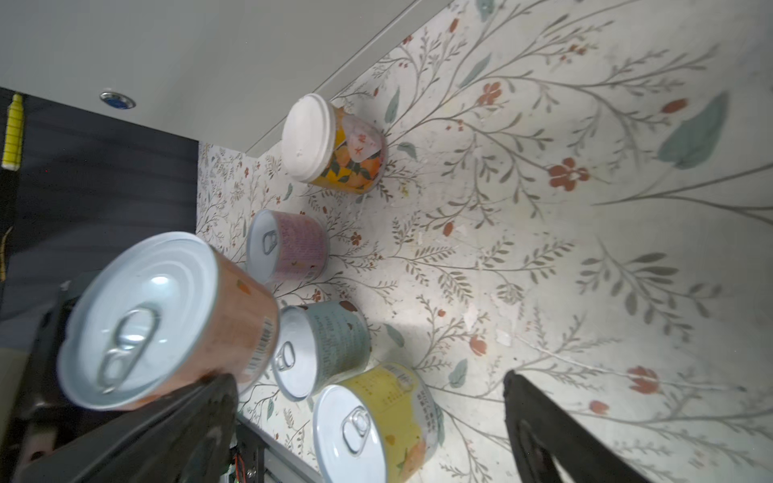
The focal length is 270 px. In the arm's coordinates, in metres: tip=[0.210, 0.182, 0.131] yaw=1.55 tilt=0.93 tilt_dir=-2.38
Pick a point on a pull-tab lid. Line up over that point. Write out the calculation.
Pull-tab lid: pixel (138, 319)
Spot straight below the gripper: (493, 333)
Offset right in the picture ≈ -0.090 m
Offset up in the picture ≈ 0.019 m
Picture right, in the arm's axes = (cos(yaw), sin(yaw)) = (cos(1.55), sin(1.55)) = (0.021, 1.000)
Picture up, in the arm's axes = (-sin(yaw), cos(yaw)) = (-1.000, 0.021)
Move = offset right × picture right + offset up × picture up = -0.090 × (0.021, 1.000) + 0.019 × (-1.000, 0.021) = (-0.021, -0.090) m
Goal = tip + move = (0.210, 0.182) + (-0.021, -0.090) = (0.189, 0.092) m
Length of the move = √((-0.021)² + (-0.090)²) = 0.092 m
Lined up before the move (within 0.02 m)? 0.092 ≥ 0.02, so no
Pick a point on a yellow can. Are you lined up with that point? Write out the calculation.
Yellow can: pixel (374, 413)
Spot straight below the gripper: (493, 333)
Offset right in the picture ≈ -0.057 m
Offset up in the picture ≈ -0.046 m
Picture right, in the arm's axes = (cos(yaw), sin(yaw)) = (cos(1.55), sin(1.55)) = (0.021, 1.000)
Picture up, in the arm's axes = (-sin(yaw), cos(yaw)) = (-1.000, 0.021)
Move = offset right × picture right + offset up × picture up = -0.057 × (0.021, 1.000) + (-0.046) × (-1.000, 0.021) = (0.045, -0.058) m
Goal = tip + move = (0.210, 0.182) + (0.045, -0.058) = (0.255, 0.124) m
Length of the move = √(0.045² + (-0.058)²) = 0.073 m
Lined up (within 0.02 m)? 0.073 ≥ 0.02, so no
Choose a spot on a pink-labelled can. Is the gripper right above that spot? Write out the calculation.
Pink-labelled can: pixel (288, 242)
Spot straight below the gripper: (493, 333)
Offset right in the picture ≈ -0.173 m
Offset up in the picture ≈ 0.067 m
Picture right, in the arm's axes = (cos(yaw), sin(yaw)) = (cos(1.55), sin(1.55)) = (0.021, 1.000)
Picture up, in the arm's axes = (-sin(yaw), cos(yaw)) = (-1.000, 0.021)
Move = offset right × picture right + offset up × picture up = -0.173 × (0.021, 1.000) + 0.067 × (-1.000, 0.021) = (-0.071, -0.172) m
Goal = tip + move = (0.210, 0.182) + (-0.071, -0.172) = (0.139, 0.010) m
Length of the move = √((-0.071)² + (-0.172)²) = 0.186 m
Lined up (within 0.02 m)? 0.186 ≥ 0.02, so no
